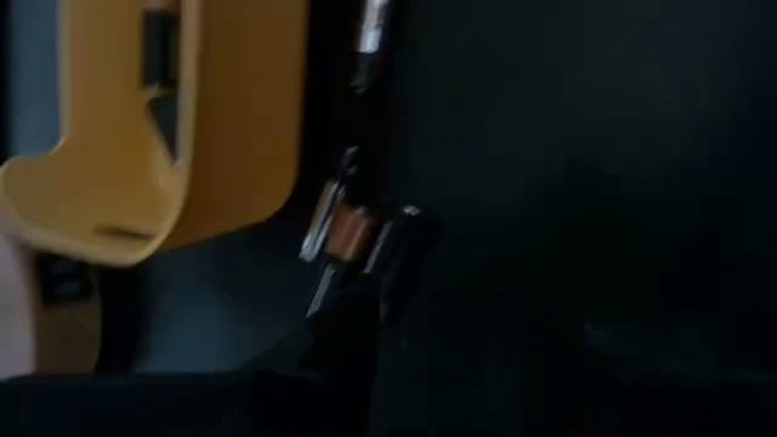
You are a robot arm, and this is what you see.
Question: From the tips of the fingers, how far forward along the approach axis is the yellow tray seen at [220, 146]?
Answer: ~0.6 inches

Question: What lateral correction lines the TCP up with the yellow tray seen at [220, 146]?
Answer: 2.3 inches to the left

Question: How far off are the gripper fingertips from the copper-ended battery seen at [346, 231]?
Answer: ~1.7 inches

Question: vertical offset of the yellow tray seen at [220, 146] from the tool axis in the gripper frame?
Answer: 1.5 inches up

